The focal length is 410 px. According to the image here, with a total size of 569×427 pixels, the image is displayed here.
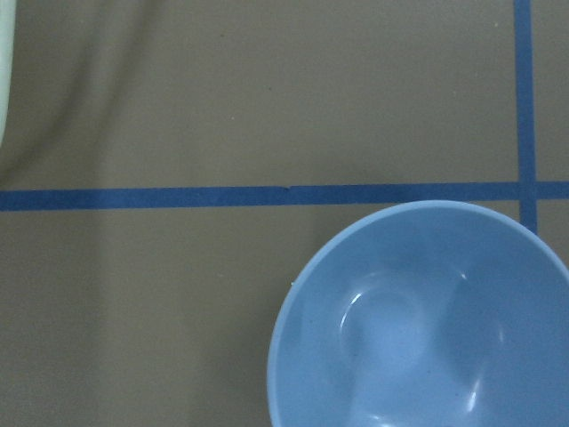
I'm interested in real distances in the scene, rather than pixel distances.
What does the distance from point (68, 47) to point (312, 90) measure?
0.397 feet

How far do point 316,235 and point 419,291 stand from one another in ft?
0.192

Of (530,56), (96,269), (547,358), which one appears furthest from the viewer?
(530,56)

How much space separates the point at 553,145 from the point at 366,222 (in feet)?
0.450

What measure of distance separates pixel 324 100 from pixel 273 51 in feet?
0.116

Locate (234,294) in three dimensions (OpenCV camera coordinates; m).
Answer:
(-0.025, 0.040, 0.206)

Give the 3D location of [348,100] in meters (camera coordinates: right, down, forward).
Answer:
(0.033, -0.059, 0.213)

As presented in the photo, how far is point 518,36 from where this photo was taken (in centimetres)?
22.2

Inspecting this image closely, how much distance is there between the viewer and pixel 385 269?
8.05 inches

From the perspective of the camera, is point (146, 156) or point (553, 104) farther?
point (553, 104)

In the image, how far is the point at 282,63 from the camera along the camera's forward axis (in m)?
0.209

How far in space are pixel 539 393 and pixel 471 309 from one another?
0.044 metres

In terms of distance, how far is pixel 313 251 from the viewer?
21.1 centimetres

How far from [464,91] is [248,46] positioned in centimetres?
11.6

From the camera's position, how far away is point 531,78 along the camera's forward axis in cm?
22.3

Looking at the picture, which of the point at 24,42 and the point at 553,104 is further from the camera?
the point at 553,104

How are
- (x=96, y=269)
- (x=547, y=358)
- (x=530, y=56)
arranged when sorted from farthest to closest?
1. (x=530, y=56)
2. (x=96, y=269)
3. (x=547, y=358)

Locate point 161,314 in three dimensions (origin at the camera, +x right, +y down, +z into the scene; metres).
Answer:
(-0.060, 0.049, 0.203)

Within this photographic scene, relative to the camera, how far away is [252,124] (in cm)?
20.8

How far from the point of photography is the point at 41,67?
198 mm

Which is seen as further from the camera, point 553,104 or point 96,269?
point 553,104

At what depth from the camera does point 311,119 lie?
0.691 ft

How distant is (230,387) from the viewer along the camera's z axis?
20.6 cm
